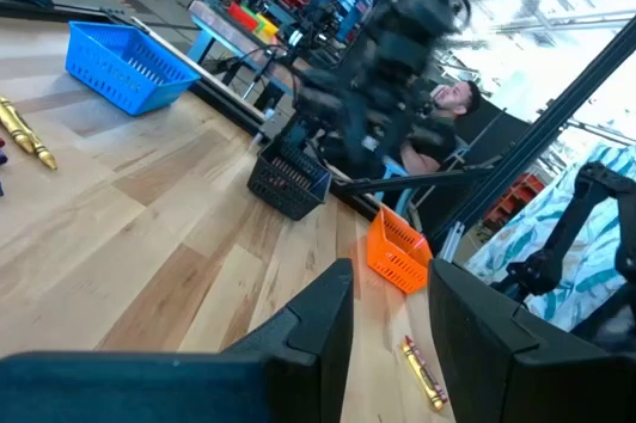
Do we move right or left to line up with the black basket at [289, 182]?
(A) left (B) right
A
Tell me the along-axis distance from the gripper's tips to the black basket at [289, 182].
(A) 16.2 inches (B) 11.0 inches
A
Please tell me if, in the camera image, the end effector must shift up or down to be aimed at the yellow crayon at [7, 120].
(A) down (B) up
B
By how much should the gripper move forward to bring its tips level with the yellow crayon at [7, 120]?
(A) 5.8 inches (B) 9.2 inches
B
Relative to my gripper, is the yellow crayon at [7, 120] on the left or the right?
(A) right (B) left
B
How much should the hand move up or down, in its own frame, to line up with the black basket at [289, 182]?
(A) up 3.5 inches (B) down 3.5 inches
B
